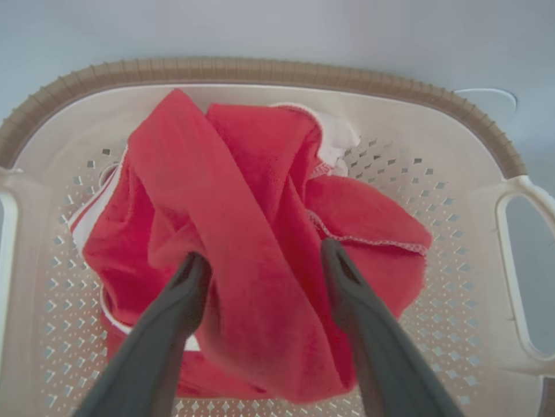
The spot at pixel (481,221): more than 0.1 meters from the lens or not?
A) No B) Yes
B)

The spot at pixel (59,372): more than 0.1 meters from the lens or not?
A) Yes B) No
A)

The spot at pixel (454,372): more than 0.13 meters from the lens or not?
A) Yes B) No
A)

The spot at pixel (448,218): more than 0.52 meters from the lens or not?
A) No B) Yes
A)

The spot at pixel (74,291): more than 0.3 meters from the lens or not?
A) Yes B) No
B)

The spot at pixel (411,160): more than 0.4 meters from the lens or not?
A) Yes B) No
B)

